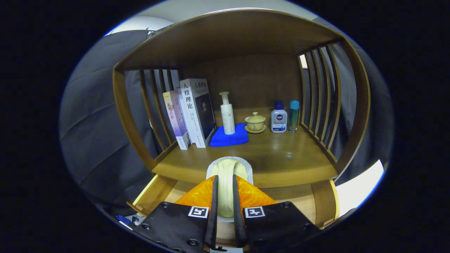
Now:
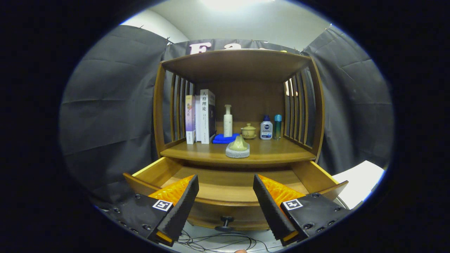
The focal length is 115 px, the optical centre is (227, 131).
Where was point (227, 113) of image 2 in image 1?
[225, 103]
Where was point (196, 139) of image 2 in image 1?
[191, 141]
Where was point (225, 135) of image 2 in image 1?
[225, 131]
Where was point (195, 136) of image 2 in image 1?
[189, 138]
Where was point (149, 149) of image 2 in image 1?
[153, 145]
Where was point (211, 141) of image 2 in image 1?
[207, 144]
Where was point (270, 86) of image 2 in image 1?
[280, 59]
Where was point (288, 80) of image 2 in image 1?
[305, 54]
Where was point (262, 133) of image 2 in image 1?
[273, 125]
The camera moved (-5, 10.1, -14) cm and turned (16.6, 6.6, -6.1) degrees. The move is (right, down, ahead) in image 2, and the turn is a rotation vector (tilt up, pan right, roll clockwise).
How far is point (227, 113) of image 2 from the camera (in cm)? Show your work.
Same point in image 1: (225, 103)
Lens distortion: too large to triangulate
Depth ≈ 55.8 cm
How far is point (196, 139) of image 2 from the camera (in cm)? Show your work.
Same point in image 1: (191, 141)
Lens distortion: small
Without the rotation = (191, 141) rotated by (-16.6, -6.6, 6.1) degrees = (170, 173)
Shift in y = 173 − 139 = 34 px
Pixels from centre = 173 − 131 = 42 px
Depth = (focal length × move down − pixels from centre × move ahead) / shift = (115 × 10.1 − 42 × (-14)) / 34 = (1161.5 − (-588)) / 34 = 1749.5 / 34 = 51.5 cm
